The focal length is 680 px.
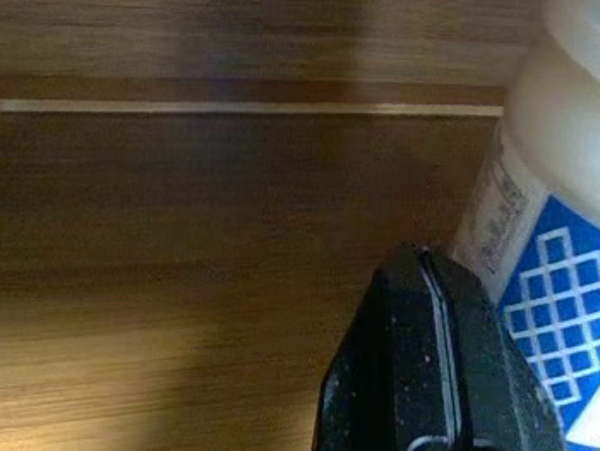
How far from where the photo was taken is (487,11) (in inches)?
8.97

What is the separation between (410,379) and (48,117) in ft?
0.544

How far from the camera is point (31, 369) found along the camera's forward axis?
0.135 m

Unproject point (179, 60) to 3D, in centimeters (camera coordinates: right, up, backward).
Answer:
(-3.8, 5.2, -21.8)

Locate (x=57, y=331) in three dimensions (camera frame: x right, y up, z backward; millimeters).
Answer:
(-49, -22, -143)

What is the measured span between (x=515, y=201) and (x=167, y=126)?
132 mm

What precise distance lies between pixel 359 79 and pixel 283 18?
0.124 feet

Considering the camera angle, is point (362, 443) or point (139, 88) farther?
point (139, 88)

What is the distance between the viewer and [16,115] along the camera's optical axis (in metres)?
0.205

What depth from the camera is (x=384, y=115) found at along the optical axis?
23.0cm

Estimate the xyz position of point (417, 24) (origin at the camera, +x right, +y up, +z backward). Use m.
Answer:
(0.040, 0.069, -0.227)

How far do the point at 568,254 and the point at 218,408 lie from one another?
7.2 centimetres

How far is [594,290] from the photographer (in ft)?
0.317

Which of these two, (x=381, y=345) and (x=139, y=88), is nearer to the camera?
(x=381, y=345)

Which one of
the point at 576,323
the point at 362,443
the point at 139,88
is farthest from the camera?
the point at 139,88

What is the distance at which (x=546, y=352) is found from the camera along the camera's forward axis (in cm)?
10.9

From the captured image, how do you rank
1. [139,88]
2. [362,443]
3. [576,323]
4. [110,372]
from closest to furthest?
[362,443] → [576,323] → [110,372] → [139,88]

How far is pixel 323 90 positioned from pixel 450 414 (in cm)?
17.6

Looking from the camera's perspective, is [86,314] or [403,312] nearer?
[403,312]

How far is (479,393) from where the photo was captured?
0.072m

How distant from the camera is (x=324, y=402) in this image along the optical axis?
79 millimetres

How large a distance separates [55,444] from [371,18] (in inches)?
6.30

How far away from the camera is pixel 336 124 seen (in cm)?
22.2
